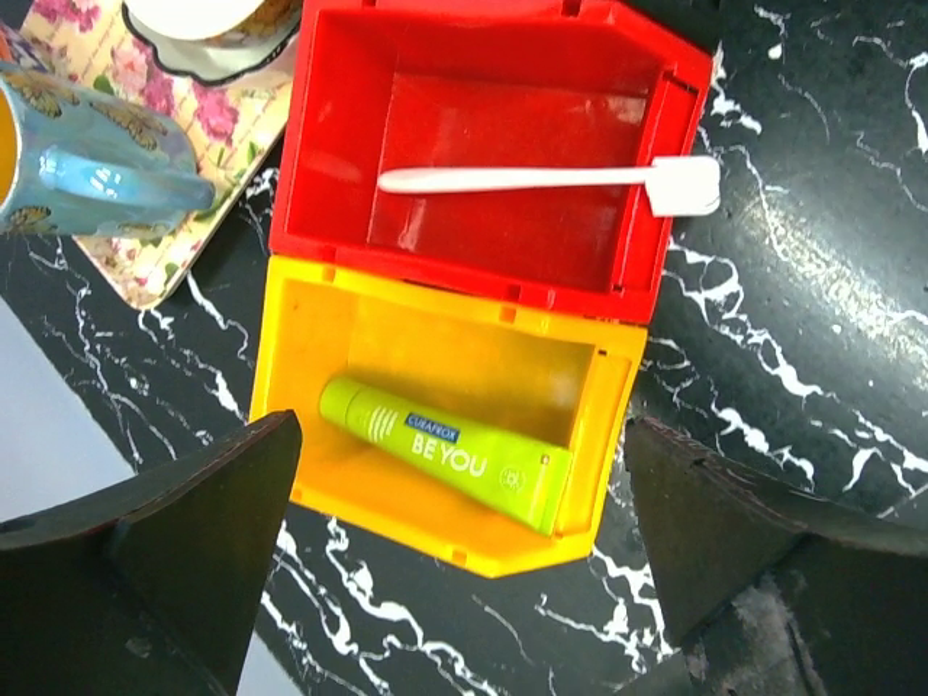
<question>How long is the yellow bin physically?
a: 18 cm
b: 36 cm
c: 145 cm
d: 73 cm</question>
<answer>a</answer>
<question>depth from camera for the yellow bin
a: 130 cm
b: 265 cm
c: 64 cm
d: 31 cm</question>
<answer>d</answer>
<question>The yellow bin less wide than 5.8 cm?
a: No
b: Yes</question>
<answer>a</answer>
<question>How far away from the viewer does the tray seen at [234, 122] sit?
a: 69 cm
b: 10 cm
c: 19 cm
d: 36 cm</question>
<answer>d</answer>
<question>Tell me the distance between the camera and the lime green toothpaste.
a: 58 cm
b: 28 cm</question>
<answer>b</answer>
